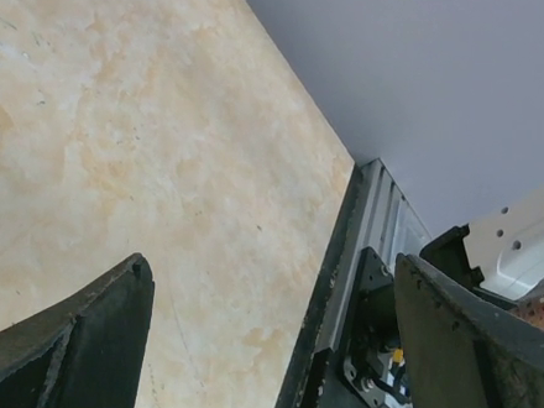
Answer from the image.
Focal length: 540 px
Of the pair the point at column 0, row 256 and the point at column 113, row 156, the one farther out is the point at column 113, row 156.
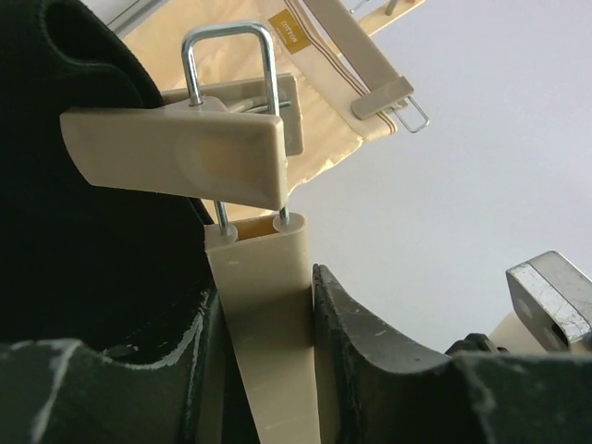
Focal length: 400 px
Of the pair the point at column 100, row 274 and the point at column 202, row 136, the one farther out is the point at column 100, row 274.
